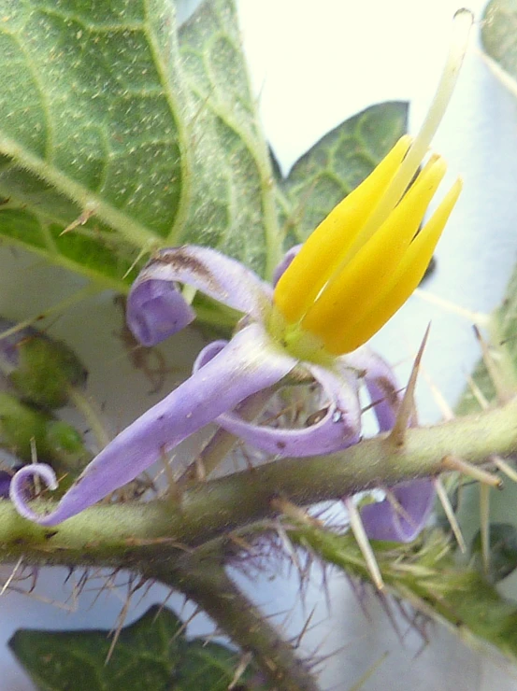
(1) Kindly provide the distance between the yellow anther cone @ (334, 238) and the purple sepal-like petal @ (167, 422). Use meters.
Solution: 0.009 m
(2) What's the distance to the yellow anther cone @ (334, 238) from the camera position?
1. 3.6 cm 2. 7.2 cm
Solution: 1
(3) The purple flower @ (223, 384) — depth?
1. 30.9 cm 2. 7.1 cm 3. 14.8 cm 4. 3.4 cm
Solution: 4
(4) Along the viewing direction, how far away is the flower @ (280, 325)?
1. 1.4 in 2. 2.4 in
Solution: 1
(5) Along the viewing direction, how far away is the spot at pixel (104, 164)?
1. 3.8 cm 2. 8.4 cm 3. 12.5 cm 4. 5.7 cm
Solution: 1
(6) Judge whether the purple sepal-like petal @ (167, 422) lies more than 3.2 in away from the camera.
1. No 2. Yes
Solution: 1
